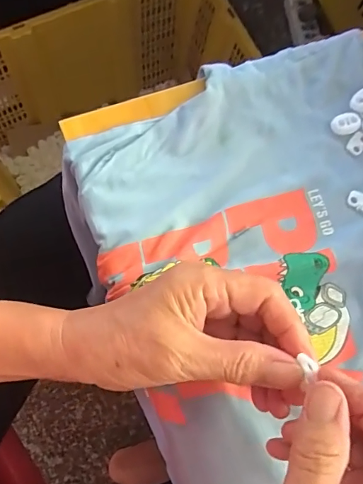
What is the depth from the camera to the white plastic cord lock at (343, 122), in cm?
31.8
